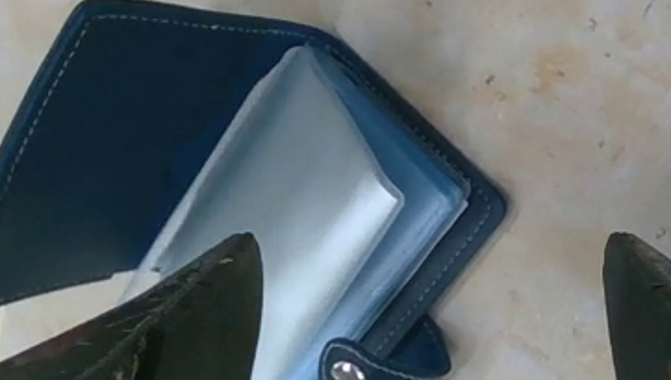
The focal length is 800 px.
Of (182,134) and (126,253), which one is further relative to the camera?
(126,253)

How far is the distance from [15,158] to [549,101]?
0.129 m

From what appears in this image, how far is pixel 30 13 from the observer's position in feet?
1.055

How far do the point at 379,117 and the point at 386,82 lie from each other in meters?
0.016

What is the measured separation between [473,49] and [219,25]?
0.068 metres

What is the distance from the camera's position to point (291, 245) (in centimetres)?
23.0

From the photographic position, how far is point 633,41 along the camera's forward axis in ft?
0.627

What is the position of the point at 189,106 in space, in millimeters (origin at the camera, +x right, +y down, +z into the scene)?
(-37, -22, 216)

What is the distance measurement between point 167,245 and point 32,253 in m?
0.046

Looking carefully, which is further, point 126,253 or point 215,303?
point 126,253

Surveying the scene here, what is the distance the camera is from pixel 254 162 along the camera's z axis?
0.776 ft

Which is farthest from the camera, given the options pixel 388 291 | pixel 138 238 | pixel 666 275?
pixel 138 238

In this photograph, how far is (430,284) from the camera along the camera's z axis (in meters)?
0.221

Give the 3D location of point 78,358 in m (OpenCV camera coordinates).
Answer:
(-0.027, 0.018, 0.093)

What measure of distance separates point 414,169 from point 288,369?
0.230 ft

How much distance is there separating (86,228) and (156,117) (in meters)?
0.038

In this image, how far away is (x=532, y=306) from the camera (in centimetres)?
21.4

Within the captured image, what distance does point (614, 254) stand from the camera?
136 millimetres

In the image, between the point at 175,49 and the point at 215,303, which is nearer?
the point at 215,303

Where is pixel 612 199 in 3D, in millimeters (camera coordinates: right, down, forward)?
(71, 2, 198)

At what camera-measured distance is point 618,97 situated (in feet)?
0.638

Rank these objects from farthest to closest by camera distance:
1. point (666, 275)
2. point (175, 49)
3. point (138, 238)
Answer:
point (138, 238) > point (175, 49) > point (666, 275)

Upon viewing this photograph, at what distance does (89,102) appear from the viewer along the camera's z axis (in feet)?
0.638
